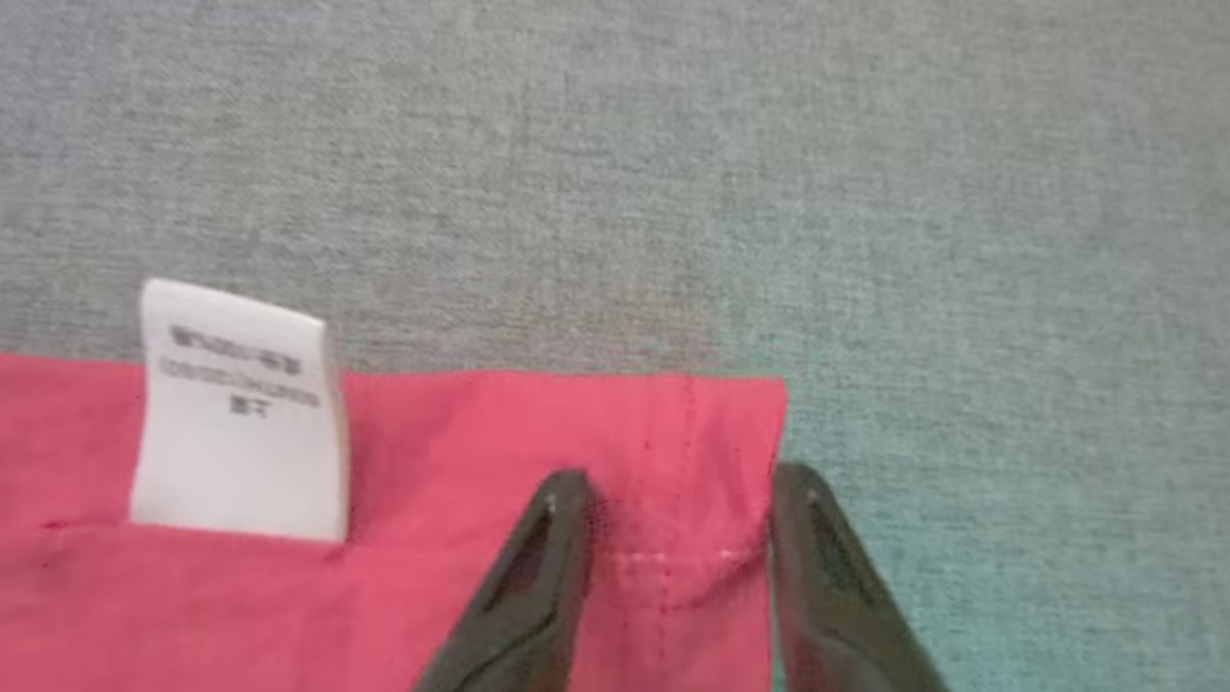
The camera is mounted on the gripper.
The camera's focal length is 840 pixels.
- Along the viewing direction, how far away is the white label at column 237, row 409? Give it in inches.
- 4.0 inches
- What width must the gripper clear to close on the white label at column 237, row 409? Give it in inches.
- 1.0 inches
